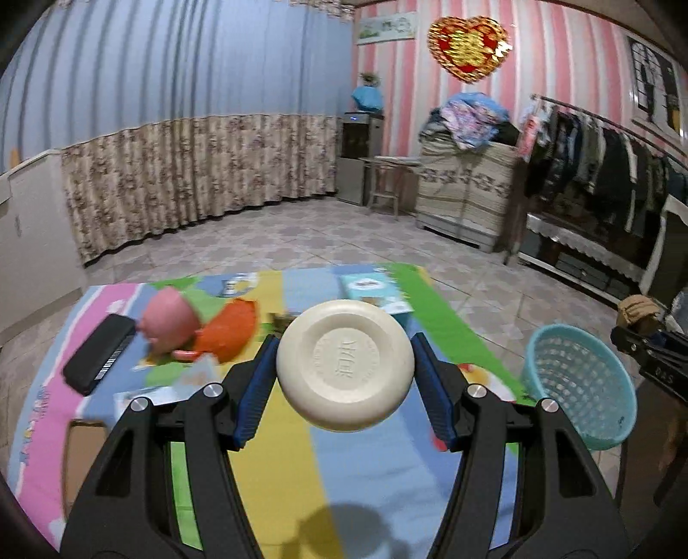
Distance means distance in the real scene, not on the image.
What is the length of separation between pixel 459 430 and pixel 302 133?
2.873 meters

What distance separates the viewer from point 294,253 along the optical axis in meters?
1.680

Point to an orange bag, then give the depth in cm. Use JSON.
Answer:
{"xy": [230, 329], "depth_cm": 32.0}

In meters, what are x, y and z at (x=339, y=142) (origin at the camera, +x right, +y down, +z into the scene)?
(-0.051, -1.500, 2.804)

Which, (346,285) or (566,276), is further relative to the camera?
(566,276)

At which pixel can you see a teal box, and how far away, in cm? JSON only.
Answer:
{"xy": [369, 293], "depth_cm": 36.5}

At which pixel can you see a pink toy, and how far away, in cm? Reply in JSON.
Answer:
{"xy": [170, 320], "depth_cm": 26.8}

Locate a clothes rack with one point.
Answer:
(601, 181)

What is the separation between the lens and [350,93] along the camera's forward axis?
2641mm

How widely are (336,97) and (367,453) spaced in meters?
3.182

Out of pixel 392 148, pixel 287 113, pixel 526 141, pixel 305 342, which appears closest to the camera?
pixel 305 342

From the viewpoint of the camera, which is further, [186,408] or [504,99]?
[504,99]

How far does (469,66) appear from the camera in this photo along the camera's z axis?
1705mm

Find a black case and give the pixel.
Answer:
[99,353]

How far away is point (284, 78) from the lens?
2.040 m

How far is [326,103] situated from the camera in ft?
8.196

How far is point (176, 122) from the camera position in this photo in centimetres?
153.8

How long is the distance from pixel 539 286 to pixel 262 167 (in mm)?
2584

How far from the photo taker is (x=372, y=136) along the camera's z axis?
98.88 inches

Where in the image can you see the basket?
(575, 379)

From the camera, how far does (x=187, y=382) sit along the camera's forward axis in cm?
23.4

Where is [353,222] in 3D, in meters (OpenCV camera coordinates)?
(0.085, -0.443, 2.294)

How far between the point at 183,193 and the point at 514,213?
275.6 centimetres
